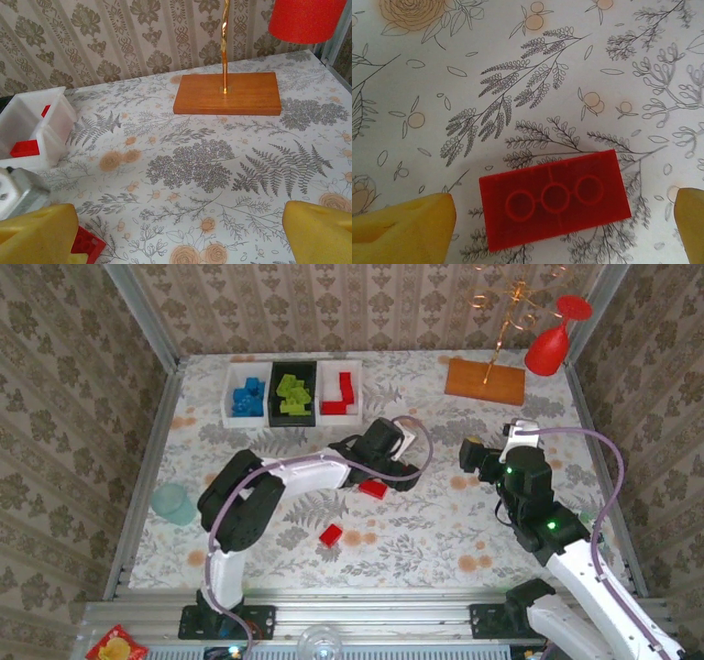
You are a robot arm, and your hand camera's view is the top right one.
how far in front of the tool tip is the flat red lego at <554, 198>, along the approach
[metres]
0.015
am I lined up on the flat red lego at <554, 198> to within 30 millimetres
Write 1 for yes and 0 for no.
1
